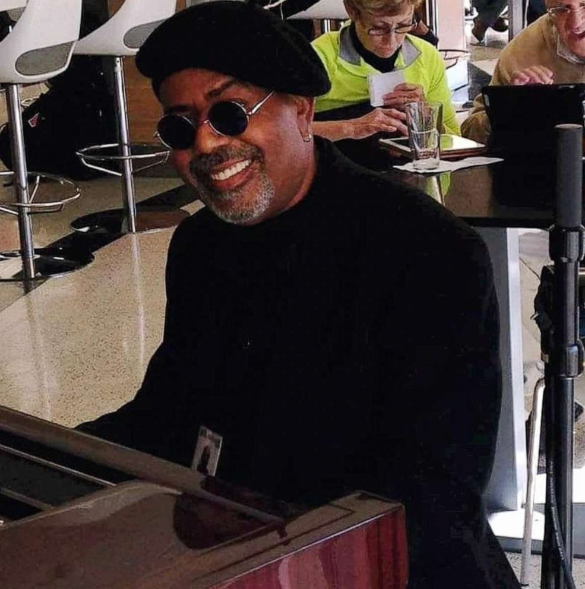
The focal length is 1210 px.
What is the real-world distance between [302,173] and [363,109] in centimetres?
174

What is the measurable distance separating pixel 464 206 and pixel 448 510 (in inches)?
36.5

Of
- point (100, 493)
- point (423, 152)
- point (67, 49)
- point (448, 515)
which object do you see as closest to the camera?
point (100, 493)

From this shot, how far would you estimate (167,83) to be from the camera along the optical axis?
1.47 m

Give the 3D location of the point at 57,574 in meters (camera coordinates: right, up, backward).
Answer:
(-0.15, -0.17, -0.75)

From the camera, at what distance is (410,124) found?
8.07 ft

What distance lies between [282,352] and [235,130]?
27 cm

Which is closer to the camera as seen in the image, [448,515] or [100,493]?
[100,493]

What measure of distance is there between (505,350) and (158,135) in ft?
3.95

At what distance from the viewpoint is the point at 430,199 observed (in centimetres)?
147

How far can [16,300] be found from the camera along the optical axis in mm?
4086

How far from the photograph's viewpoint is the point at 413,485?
1.29 metres

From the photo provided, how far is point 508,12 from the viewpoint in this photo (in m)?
7.17

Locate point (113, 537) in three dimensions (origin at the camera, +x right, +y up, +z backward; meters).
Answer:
(-0.12, -0.16, -0.80)

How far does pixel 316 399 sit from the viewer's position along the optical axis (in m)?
1.41

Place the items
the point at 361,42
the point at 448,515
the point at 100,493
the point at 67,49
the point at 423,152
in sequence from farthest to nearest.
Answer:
the point at 67,49 → the point at 361,42 → the point at 423,152 → the point at 448,515 → the point at 100,493

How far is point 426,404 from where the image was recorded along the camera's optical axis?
1337 mm

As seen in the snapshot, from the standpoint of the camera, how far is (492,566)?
54.5 inches

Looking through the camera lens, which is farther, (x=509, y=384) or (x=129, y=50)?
(x=129, y=50)

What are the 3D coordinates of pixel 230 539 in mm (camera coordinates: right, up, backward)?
(-40, -160, -794)

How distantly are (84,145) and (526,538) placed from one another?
12.4ft

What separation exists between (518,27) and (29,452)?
21.3 ft
